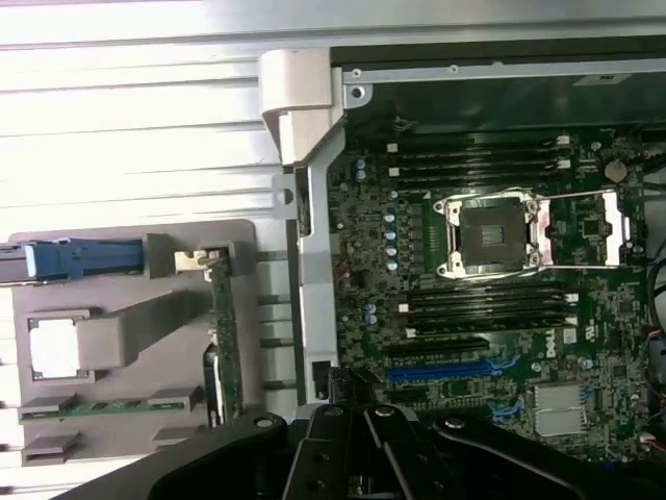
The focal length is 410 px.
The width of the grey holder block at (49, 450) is 25 millimetres.
